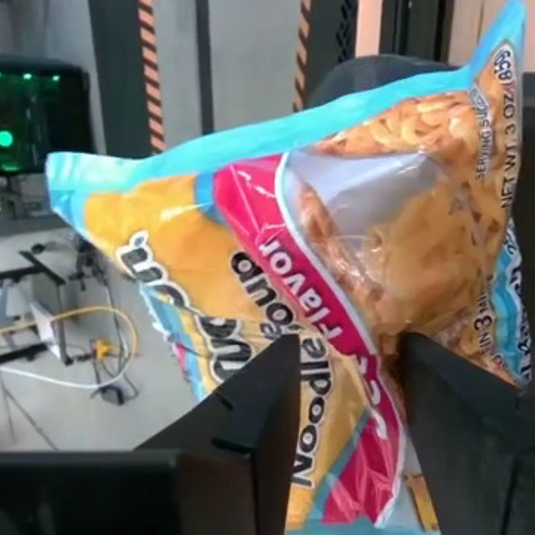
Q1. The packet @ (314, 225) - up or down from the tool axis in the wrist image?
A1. Camera frame says up.

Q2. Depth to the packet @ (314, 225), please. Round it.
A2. Maybe 0.10 m.

